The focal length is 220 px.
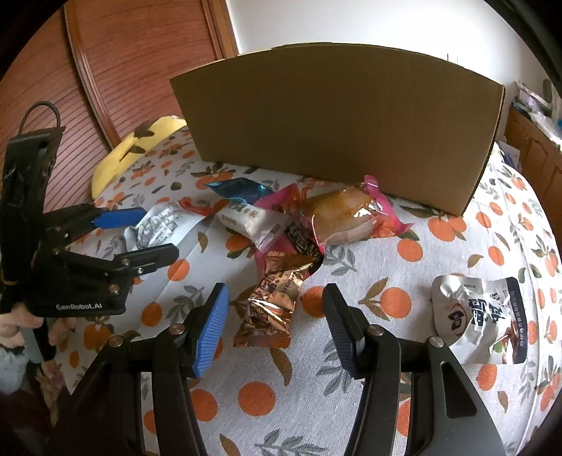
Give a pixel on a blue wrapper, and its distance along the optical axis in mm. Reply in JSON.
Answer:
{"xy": [239, 188], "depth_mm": 168}

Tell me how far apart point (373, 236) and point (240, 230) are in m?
0.095

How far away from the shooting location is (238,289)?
139 mm

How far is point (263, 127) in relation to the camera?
0.180 meters

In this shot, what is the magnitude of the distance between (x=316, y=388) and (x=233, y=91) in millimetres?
225

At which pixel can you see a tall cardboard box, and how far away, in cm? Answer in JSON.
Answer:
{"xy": [337, 137], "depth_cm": 15.4}

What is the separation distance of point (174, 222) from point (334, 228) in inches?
5.13

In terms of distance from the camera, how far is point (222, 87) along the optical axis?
0.525ft

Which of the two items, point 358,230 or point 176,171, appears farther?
point 176,171

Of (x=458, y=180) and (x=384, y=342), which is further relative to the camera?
(x=458, y=180)

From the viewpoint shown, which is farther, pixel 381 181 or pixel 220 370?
pixel 381 181

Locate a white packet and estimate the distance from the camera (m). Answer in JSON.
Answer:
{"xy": [251, 219], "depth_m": 0.152}

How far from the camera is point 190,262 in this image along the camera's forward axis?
16.0 cm

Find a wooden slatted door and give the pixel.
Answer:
(116, 70)

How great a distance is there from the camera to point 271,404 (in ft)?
0.286

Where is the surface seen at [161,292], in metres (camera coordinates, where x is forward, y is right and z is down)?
(0.145, -0.087, 0.046)

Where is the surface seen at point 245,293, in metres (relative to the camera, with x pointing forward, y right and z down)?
(0.135, -0.019, 0.040)

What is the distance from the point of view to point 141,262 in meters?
0.128

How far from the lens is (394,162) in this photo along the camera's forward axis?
144mm

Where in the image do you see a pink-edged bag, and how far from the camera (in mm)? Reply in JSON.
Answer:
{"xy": [348, 214], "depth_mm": 124}

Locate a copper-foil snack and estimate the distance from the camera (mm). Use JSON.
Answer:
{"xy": [274, 298], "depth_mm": 111}

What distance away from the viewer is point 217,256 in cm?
15.9

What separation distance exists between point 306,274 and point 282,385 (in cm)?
6.5
